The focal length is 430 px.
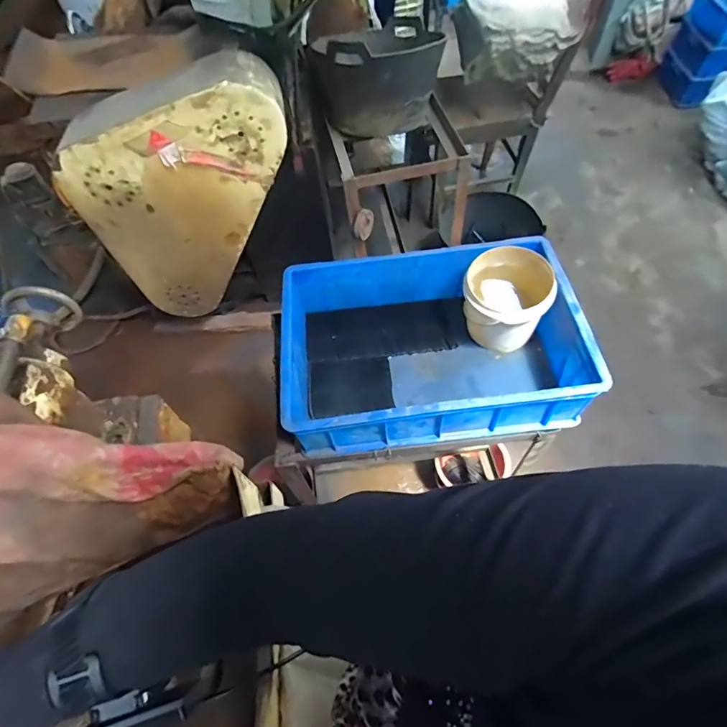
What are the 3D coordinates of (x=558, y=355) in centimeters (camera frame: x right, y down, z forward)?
(36.6, -1.5, 80.1)

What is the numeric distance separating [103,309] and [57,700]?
1.869m

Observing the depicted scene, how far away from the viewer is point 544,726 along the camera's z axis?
0.520ft

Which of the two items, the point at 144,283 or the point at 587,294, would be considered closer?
the point at 144,283

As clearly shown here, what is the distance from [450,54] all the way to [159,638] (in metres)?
2.007

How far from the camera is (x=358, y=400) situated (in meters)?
0.844

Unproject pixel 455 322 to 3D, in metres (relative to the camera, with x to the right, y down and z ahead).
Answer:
(0.197, -0.086, 0.910)

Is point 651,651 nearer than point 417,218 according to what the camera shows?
Yes

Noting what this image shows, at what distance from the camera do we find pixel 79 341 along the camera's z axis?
5.567ft

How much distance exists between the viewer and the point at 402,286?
89.4cm

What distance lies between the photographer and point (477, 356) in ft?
2.865

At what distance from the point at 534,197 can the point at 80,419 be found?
82.48 inches

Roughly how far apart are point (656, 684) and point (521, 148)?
78.75 inches

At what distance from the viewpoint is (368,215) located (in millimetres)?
1276

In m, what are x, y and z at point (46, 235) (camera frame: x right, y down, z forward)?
(-1.256, -0.508, 1.691)

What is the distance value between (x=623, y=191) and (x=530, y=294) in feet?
5.476

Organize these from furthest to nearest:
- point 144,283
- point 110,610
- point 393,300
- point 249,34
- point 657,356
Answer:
point 657,356 → point 144,283 → point 249,34 → point 393,300 → point 110,610

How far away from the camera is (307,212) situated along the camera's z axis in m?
1.345

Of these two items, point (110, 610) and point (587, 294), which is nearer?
point (110, 610)

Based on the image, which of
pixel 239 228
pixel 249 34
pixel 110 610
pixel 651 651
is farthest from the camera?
pixel 239 228

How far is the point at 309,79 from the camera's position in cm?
137.2

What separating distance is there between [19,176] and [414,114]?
1.386 meters

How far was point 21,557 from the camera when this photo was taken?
1.451ft
